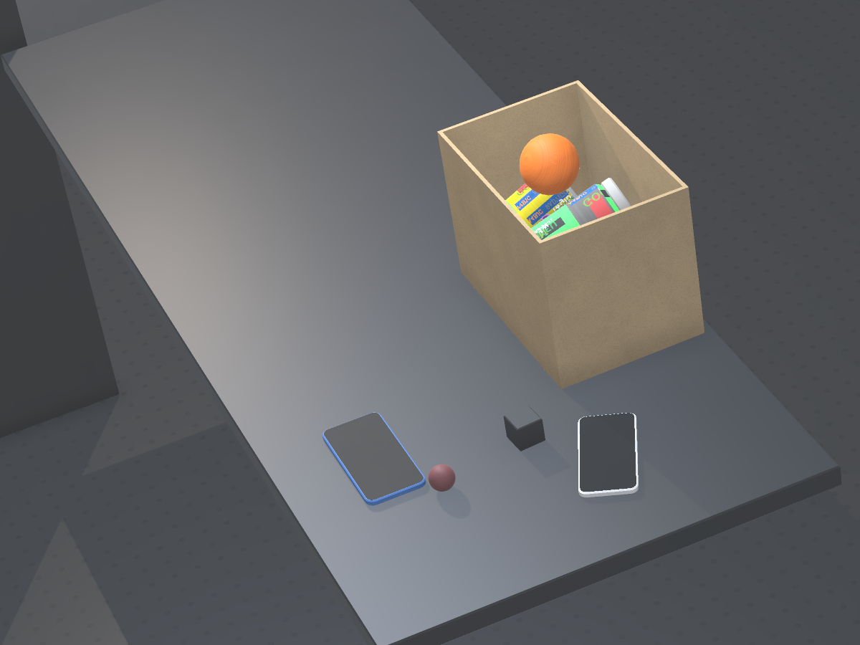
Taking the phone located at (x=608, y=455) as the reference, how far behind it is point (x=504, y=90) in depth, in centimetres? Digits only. 205
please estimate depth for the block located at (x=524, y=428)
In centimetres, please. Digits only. 344
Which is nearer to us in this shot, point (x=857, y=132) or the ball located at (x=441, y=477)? ball located at (x=441, y=477)
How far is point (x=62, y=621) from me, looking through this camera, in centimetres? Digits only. 442
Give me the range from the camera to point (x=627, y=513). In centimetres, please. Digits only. 334
